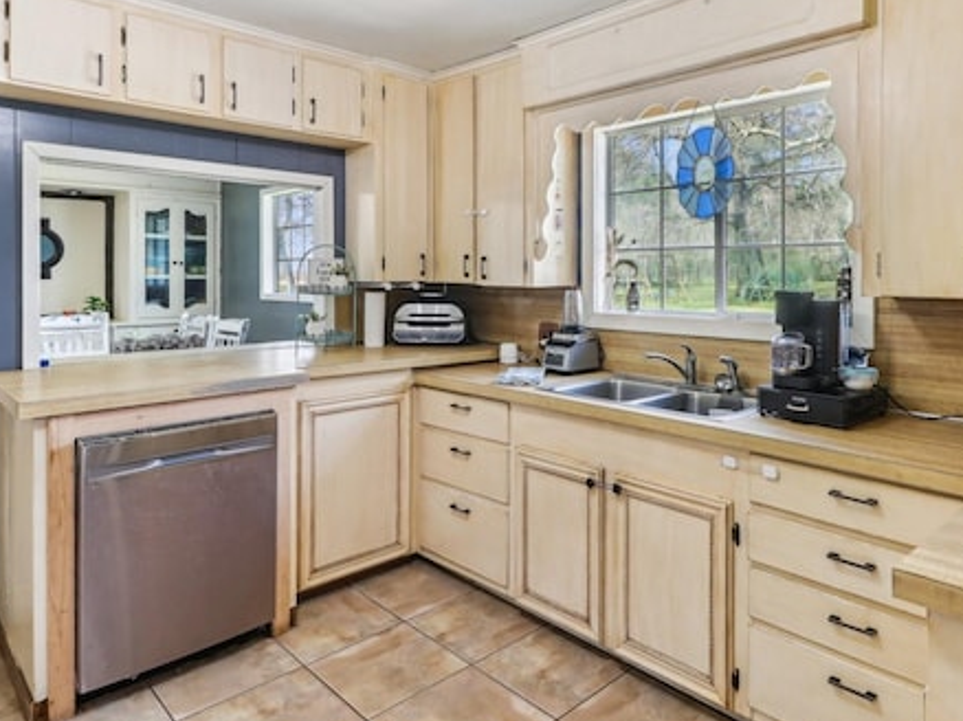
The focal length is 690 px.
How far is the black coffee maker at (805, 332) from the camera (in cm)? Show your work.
Endpoints: (806, 291), (806, 389)
Actual span ≈ 29.7 cm
Span in pixels = 389 - 291 = 98 px
Distance from the camera = focal length · actual span / span in pixels = 690 · 29.7 / 98 = 209.1 cm
